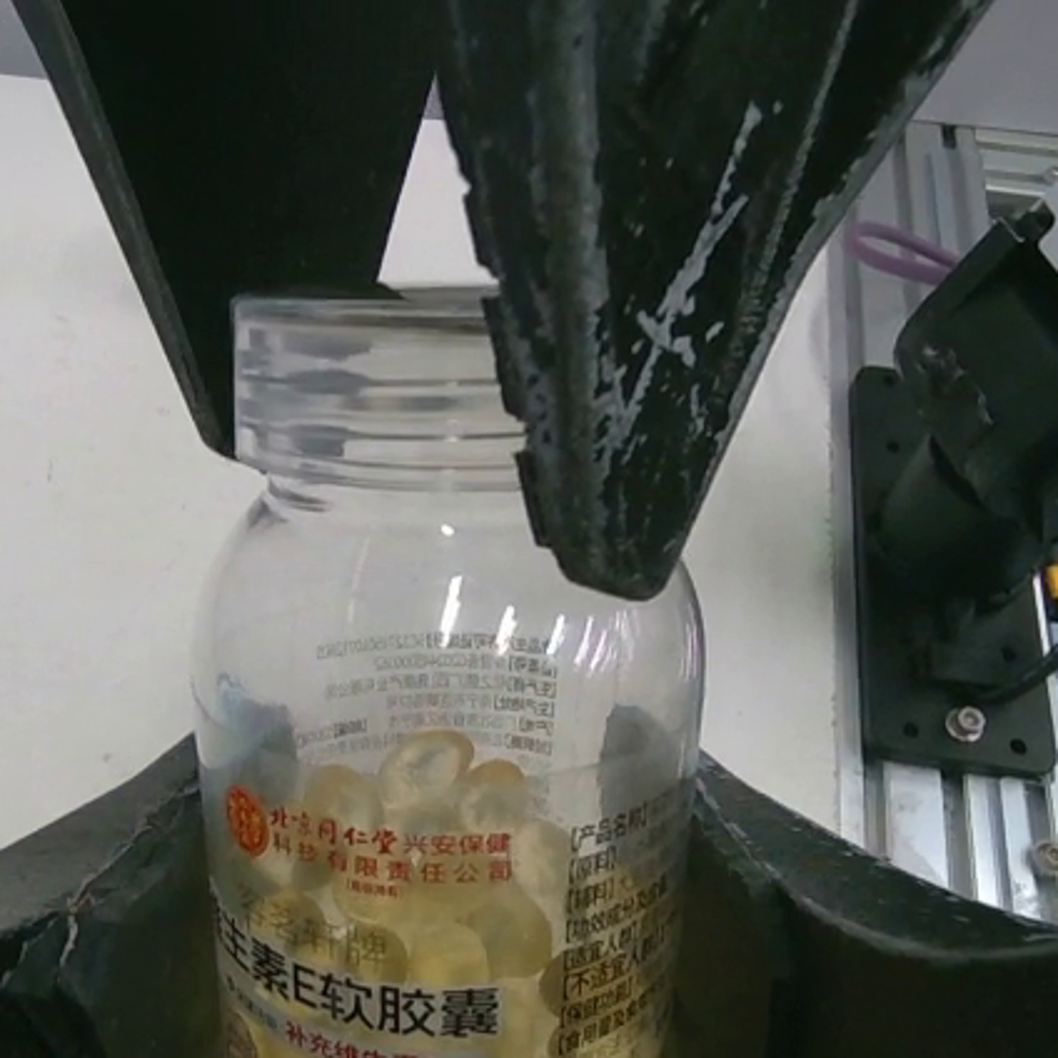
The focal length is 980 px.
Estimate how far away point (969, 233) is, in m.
0.52
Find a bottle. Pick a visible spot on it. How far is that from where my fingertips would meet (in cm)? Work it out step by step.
Where the fingertips would meet: pixel (448, 727), depth: about 14.9 cm
Bottle: pixel (450, 734), depth: about 8.0 cm
Forward = object depth - fingertip depth = 8.0 - 14.9 = -6.9 cm
Right of the fingertips: about 0.0 cm
Down from the fingertips: about -0.8 cm
Total distance = sqrt(forward^2 + right^2 + down^2) = sqrt((-6.9)^2 + 0.0^2 + (-0.8)^2) = 6.9 cm
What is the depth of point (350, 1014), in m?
0.08
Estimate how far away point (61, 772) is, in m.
0.37
